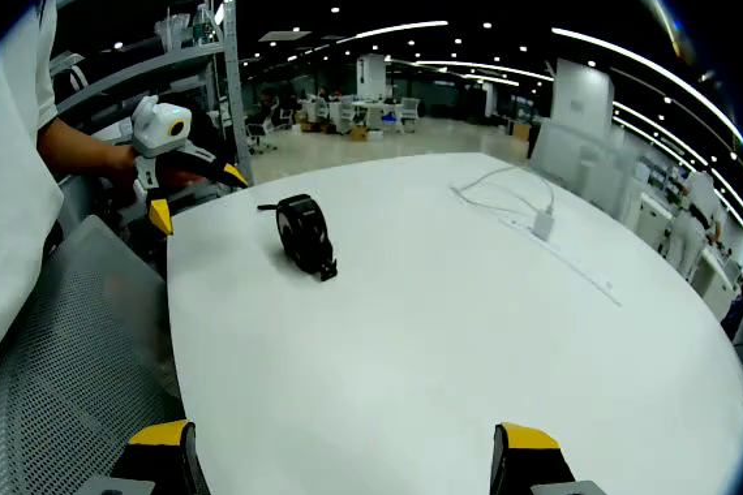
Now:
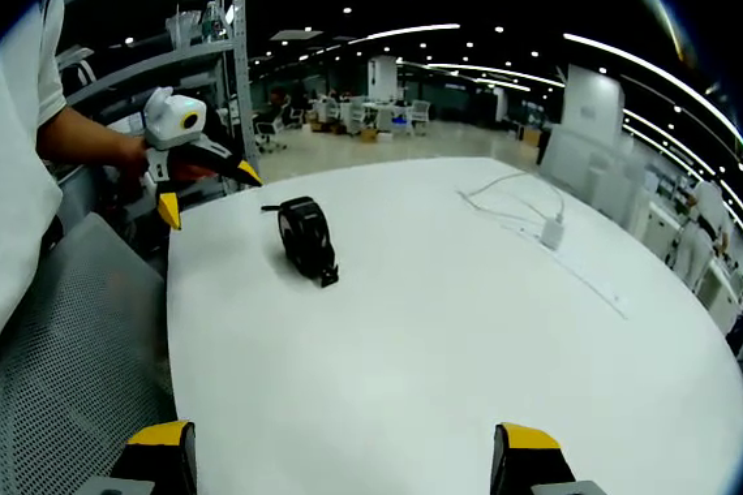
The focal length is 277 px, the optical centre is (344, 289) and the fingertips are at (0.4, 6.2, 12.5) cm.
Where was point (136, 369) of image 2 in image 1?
[139, 368]
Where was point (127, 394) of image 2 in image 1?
[131, 393]
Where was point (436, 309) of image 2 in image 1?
[433, 300]
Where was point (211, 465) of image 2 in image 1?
[212, 464]
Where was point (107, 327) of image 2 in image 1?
[109, 328]
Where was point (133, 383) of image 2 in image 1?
[137, 382]
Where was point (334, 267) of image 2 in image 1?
[333, 261]
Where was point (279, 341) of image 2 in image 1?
[282, 335]
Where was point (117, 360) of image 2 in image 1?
[121, 359]
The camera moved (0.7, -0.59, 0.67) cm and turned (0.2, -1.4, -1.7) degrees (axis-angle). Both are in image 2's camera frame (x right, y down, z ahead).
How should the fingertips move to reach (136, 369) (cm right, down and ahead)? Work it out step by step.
Match in image 1: (139, 368)
Lens distortion: too large to triangulate
Depth by eye ≈ 21.7 cm
Right of the camera ≈ -21.5 cm
Down from the camera ≈ 8.3 cm
Offset = (right, down, depth) − fingertips = (-21.5, 8.3, 21.7) − (0.4, 6.2, 12.5) = (-21.9, 2.1, 9.2) cm
Between the fingers? no
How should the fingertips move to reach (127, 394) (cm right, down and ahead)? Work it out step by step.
Match in image 1: (131, 393)
Lens distortion: too large to triangulate
Depth by eye ≈ 18.5 cm
Right of the camera ≈ -20.3 cm
Down from the camera ≈ 9.8 cm
Offset = (right, down, depth) − fingertips = (-20.3, 9.8, 18.5) − (0.4, 6.2, 12.5) = (-20.7, 3.6, 6.0) cm
Between the fingers? no
